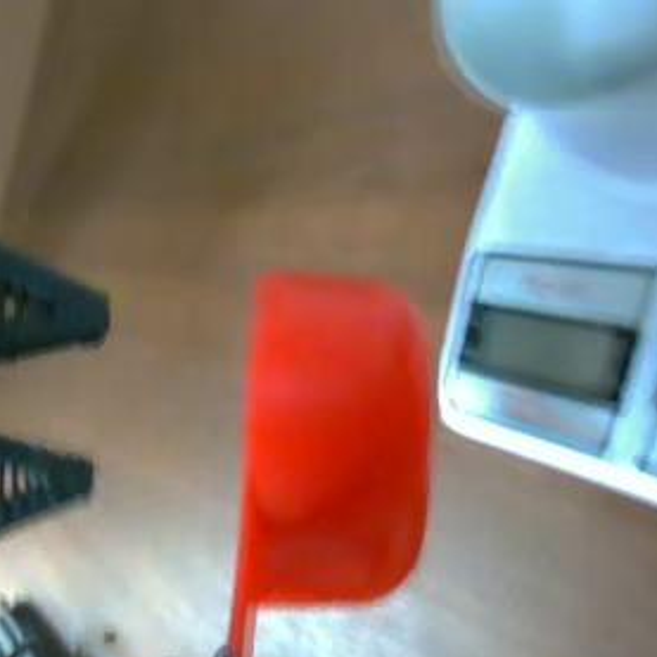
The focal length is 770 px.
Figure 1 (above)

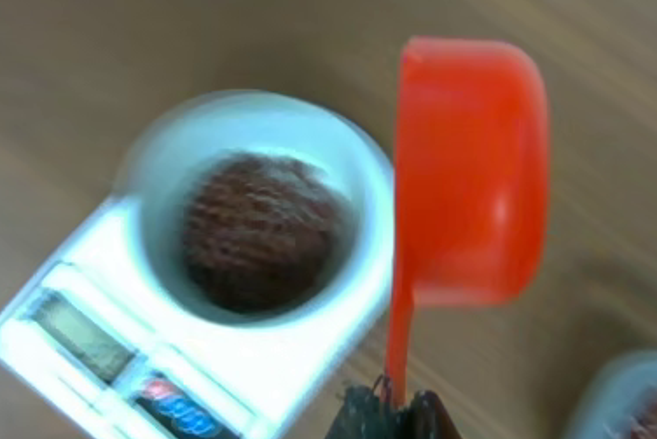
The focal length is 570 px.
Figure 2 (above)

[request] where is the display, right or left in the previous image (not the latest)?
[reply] right
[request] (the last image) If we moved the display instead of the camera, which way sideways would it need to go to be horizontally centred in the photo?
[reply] right
